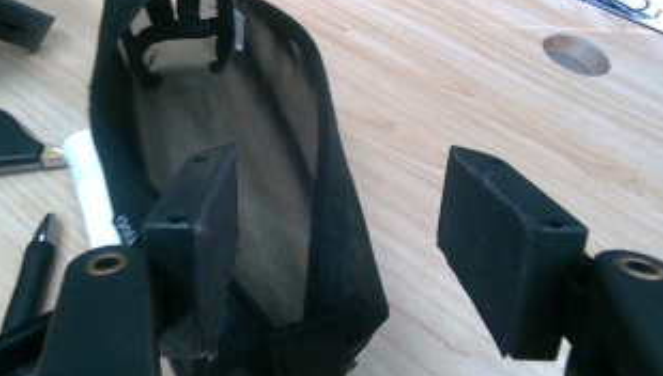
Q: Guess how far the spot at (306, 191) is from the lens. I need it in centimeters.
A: Approximately 23.6 cm.
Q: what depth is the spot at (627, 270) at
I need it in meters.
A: 0.072 m, roughly.
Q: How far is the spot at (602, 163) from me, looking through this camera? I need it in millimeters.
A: Close to 288 mm.
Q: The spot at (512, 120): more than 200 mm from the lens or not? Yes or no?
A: yes
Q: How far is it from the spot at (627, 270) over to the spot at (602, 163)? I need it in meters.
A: About 0.247 m, straight-line.
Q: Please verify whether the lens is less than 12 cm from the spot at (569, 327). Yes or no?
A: yes
